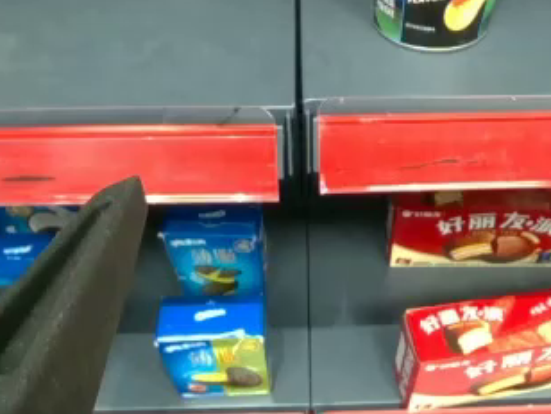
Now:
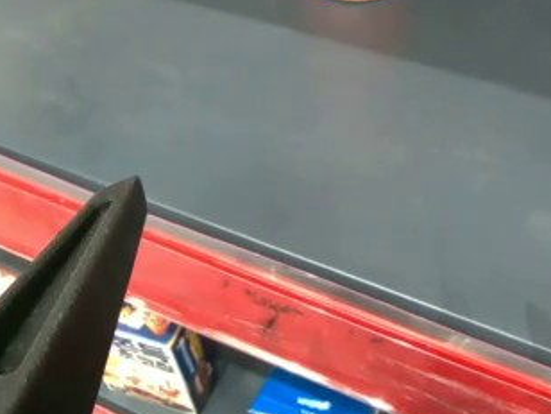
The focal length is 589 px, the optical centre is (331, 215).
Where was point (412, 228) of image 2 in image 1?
out of view
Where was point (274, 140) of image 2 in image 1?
out of view
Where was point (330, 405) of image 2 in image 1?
hidden
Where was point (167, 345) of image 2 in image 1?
out of view
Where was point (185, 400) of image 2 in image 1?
out of view
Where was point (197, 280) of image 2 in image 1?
out of view
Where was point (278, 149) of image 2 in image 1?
out of view
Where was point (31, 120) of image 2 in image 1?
out of view
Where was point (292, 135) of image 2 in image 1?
out of view
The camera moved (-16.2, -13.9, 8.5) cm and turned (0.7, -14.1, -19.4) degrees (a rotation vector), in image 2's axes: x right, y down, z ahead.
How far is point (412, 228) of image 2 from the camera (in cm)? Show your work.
Match in image 1: out of view, so can't triangulate
Estimated depth ≈ 26.5 cm
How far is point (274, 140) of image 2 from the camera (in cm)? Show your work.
Match in image 1: out of view, so can't triangulate
Estimated depth ≈ 29.1 cm
